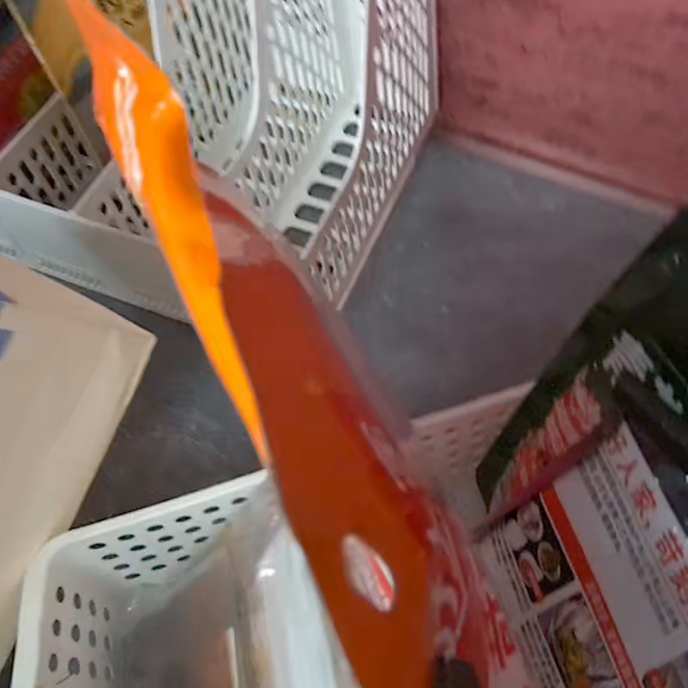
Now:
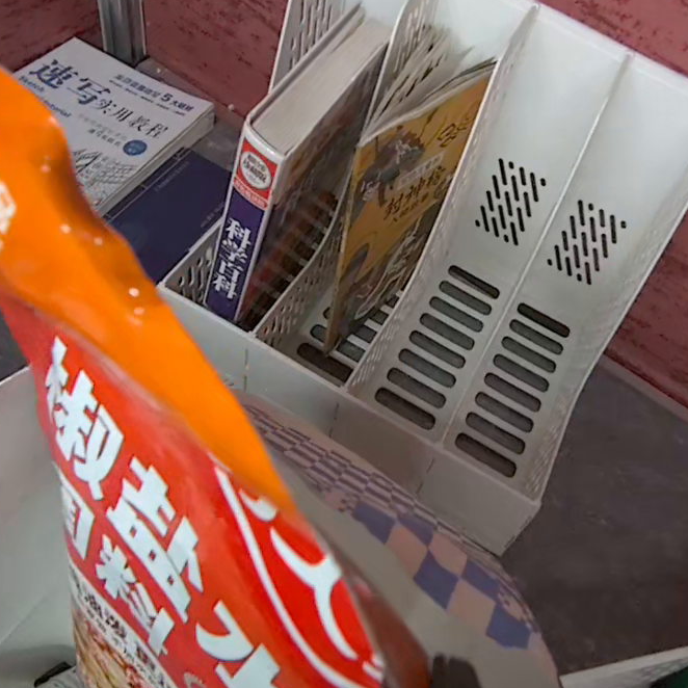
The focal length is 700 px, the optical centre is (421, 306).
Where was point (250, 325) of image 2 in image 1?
[15, 183]
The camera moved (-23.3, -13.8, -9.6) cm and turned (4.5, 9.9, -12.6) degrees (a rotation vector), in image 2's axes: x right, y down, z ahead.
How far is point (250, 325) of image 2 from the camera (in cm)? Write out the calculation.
Same point in image 1: (15, 183)
Lens distortion: small, but non-square pixels can throw off triangulation
Estimated depth ~ 57.6 cm
